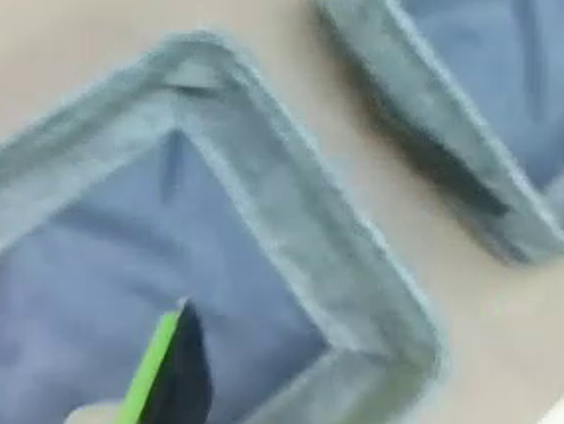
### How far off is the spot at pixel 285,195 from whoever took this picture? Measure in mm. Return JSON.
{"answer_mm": 405}

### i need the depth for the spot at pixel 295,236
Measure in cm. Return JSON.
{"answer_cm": 40.8}

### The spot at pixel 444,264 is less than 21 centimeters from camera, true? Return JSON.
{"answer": false}

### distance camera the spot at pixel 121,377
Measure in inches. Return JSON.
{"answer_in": 15.3}

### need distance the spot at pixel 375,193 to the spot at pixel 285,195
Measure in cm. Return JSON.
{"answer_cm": 5.8}

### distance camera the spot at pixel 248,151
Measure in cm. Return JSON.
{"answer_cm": 40.3}

